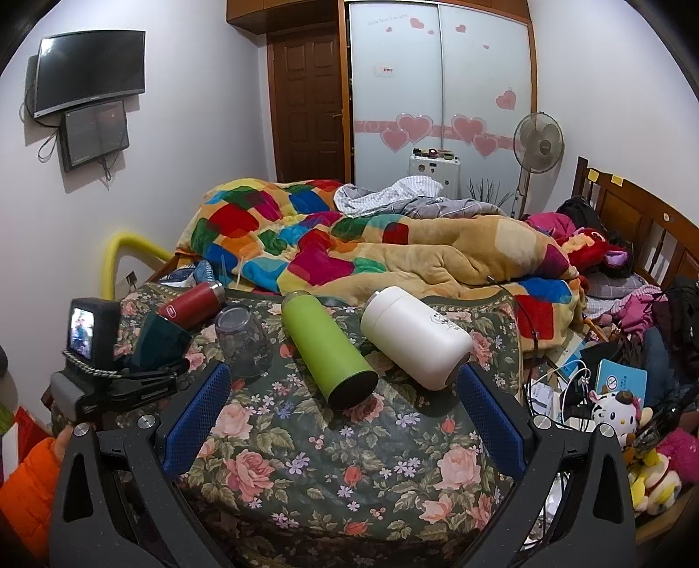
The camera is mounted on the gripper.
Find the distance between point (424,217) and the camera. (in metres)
0.815 metres
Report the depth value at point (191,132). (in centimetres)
147.5 centimetres
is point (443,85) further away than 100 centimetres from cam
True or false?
True
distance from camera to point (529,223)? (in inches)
44.0 inches
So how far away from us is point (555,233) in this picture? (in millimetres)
925 millimetres
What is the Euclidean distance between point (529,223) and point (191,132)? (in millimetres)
2217 millimetres
